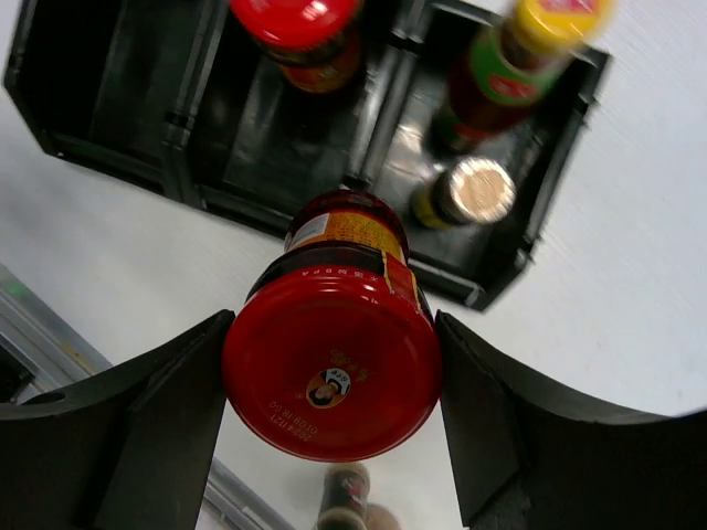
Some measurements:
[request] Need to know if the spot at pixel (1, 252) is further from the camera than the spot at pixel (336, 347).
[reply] yes
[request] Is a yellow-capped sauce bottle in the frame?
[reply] yes
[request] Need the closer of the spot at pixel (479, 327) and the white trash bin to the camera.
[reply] can't see any white trash bin
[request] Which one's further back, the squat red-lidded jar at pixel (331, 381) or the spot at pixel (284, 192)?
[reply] the spot at pixel (284, 192)
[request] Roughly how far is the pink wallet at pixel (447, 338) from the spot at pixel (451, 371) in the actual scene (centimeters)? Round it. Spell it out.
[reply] pink wallet not found
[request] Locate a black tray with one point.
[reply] (99, 155)
